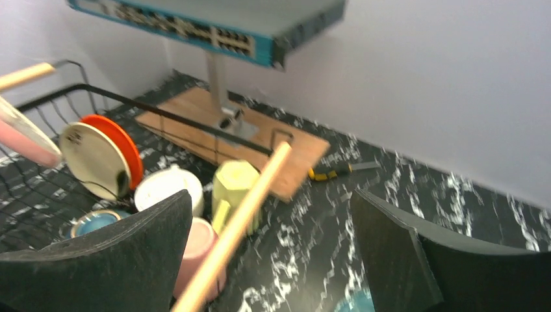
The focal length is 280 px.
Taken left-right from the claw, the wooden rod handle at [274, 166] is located 0.2 centimetres right.
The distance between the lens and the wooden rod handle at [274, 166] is 35.2 centimetres.
